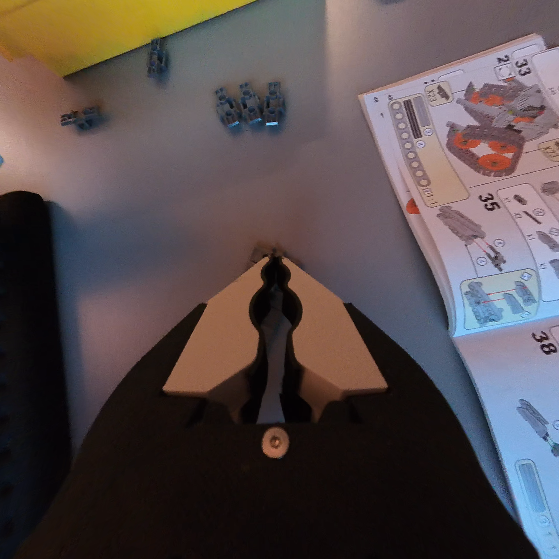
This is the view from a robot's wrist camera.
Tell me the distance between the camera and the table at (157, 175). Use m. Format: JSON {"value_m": 0.197}
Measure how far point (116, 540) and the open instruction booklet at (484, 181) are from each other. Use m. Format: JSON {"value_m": 0.216}
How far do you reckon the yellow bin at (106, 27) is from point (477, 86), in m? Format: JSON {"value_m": 0.300}
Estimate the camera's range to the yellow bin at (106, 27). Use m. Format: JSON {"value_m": 0.200}
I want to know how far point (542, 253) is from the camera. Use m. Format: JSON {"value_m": 0.126}
